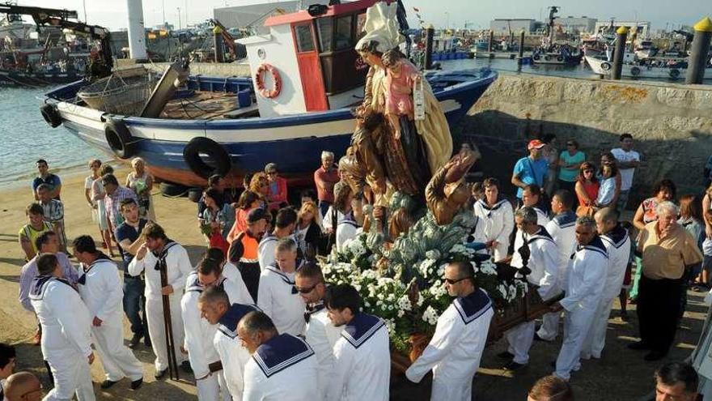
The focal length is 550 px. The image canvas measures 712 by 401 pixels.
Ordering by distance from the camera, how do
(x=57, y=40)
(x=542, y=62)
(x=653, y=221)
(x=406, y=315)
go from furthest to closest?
(x=57, y=40) > (x=542, y=62) > (x=653, y=221) > (x=406, y=315)

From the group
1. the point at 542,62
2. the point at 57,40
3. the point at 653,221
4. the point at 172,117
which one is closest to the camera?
the point at 653,221

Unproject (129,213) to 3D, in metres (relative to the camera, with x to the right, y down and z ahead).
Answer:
(-2.20, 0.13, 5.33)

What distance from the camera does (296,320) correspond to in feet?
14.5

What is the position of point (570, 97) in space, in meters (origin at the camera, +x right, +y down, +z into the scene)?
(3.88, -1.86, 9.92)

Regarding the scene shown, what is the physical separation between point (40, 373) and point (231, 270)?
236 cm

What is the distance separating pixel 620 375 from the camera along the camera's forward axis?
481 cm

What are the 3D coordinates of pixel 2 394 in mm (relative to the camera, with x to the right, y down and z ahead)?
(-2033, 1113, 3160)

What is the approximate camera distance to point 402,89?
452cm

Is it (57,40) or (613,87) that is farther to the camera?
(57,40)

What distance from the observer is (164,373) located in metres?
5.12

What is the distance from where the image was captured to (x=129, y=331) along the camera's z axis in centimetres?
595

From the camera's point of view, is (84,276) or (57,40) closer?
(84,276)

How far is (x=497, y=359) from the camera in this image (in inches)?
202

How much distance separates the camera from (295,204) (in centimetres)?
1027

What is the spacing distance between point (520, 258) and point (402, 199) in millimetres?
1178

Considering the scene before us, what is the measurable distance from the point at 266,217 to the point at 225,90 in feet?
36.2

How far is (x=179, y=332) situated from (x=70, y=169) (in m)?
13.1

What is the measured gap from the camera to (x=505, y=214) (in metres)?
5.91

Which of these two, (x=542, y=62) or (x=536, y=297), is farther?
(x=542, y=62)

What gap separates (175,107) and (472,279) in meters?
11.7

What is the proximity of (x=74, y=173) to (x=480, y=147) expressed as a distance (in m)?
11.1

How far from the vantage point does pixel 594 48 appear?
47.6 m
